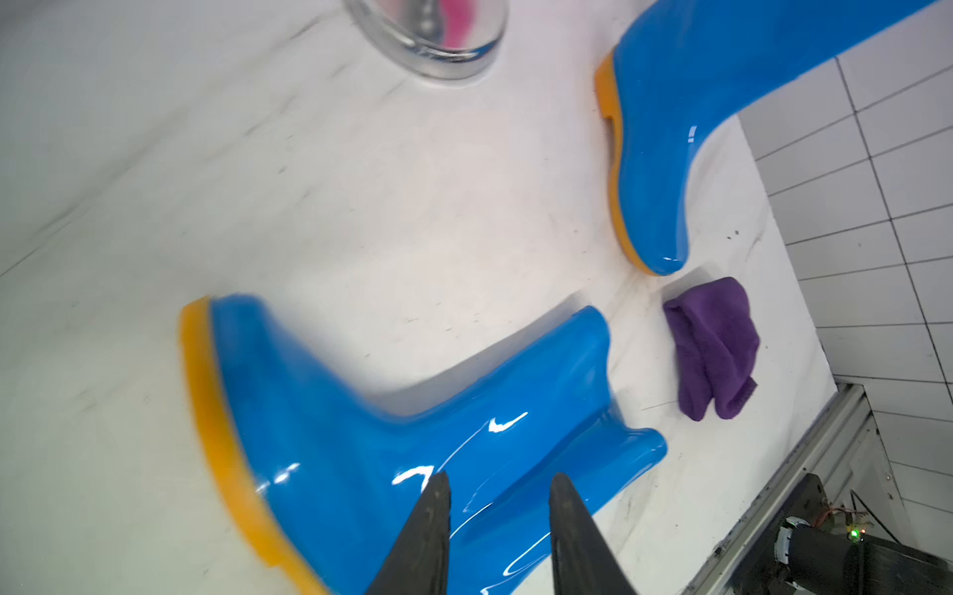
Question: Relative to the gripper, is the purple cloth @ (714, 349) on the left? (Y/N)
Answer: N.

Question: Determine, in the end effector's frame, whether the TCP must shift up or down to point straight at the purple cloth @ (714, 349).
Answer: down

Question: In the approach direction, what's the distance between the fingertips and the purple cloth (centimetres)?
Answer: 21.4

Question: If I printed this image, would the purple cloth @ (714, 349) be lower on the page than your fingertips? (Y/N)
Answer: N.

